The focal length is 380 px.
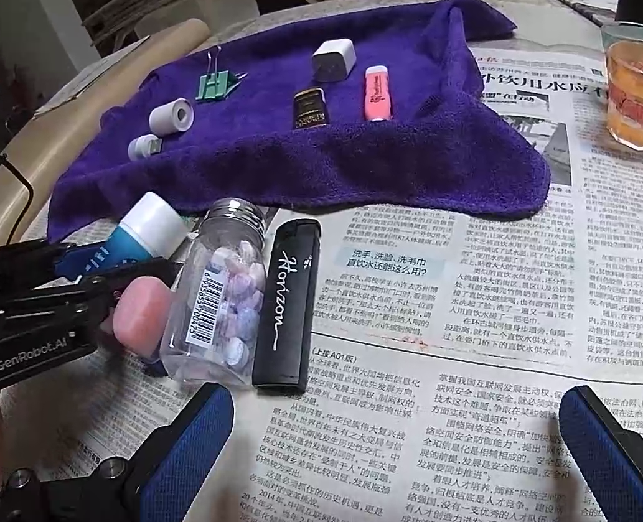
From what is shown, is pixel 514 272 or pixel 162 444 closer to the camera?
pixel 162 444

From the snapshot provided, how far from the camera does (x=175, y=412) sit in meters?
0.15

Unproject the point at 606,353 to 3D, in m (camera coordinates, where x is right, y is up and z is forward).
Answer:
(0.101, -0.033, 0.107)

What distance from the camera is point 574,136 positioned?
0.17 meters

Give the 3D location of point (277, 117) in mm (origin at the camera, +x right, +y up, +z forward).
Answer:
(-34, 103, 264)

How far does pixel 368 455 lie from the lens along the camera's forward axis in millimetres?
117

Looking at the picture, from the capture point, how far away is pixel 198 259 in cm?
15.5

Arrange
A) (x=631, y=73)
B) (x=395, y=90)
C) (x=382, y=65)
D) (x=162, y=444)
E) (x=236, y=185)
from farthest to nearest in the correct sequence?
(x=382, y=65) > (x=395, y=90) > (x=236, y=185) > (x=631, y=73) > (x=162, y=444)

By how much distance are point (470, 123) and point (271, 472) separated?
0.16 m

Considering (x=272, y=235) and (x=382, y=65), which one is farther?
(x=382, y=65)

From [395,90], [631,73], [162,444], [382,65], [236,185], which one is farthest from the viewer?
[382,65]

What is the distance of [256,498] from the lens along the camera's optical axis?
0.392ft

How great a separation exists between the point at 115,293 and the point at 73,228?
0.18 m

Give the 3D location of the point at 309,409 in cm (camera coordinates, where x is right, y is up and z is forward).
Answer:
(-0.6, -5.4, 13.5)

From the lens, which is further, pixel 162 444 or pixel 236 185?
pixel 236 185

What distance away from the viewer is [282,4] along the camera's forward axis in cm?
189.2

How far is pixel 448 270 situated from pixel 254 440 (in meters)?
0.10

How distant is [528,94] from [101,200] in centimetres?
31.6

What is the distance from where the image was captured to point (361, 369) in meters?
0.14

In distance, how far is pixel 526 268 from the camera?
13.9 centimetres

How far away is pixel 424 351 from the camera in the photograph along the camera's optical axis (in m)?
0.13

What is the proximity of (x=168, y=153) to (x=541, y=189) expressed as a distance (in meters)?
0.21

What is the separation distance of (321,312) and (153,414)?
93mm
